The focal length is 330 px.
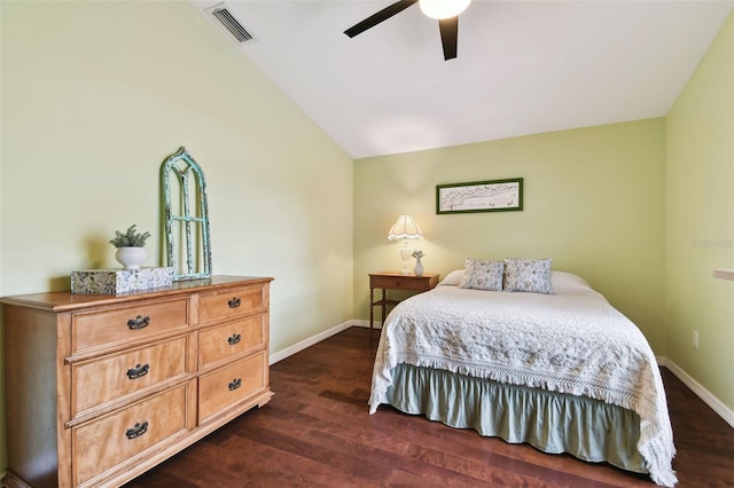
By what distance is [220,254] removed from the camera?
248cm

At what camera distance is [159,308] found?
156 cm

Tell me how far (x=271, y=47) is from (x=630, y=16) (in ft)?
8.15

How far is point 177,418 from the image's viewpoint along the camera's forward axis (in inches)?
64.1

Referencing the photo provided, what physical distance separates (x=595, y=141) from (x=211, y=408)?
390 cm

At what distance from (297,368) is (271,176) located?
1.71m

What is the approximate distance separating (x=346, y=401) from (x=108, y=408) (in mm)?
1347

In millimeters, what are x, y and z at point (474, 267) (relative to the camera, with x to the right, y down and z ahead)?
(1032, 226, 3137)

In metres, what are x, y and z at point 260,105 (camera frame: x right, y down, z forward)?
(-0.92, -1.20, 2.84)

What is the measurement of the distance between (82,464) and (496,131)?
386 cm

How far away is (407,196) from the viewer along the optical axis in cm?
405

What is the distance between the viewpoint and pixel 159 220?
2104 mm

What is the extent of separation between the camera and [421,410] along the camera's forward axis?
82.1 inches

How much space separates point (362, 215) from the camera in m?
4.30

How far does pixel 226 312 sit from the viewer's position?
1.90m

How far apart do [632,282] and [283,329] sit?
10.9ft

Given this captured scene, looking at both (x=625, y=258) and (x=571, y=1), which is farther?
(x=625, y=258)

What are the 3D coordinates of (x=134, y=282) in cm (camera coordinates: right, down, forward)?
(-112, 19, 157)

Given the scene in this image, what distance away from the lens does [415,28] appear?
7.52 ft

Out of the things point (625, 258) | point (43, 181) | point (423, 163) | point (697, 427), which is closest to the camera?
point (43, 181)

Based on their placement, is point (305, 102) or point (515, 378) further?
point (305, 102)

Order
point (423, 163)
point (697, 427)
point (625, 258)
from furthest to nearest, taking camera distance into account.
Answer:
point (423, 163)
point (625, 258)
point (697, 427)

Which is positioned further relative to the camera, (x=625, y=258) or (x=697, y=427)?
(x=625, y=258)
